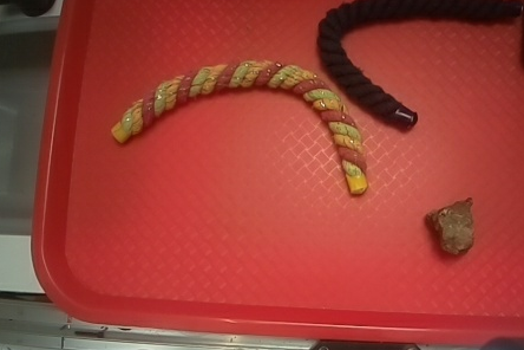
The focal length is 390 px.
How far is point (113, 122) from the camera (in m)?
0.290
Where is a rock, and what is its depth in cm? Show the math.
Position in the image: (452, 227)
Opposite edges: (447, 206), (465, 254)
Size in the image = √((465 − 447)² + (254 − 206)²) = 51 px
True size ≈ 3.5 cm
Distance = focal length × true size ÷ size in the image = 390 × 3.5 ÷ 51 = 26.8 cm
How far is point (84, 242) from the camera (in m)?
0.285
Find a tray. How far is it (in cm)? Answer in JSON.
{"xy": [309, 298], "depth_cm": 28.1}
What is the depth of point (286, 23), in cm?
29.3
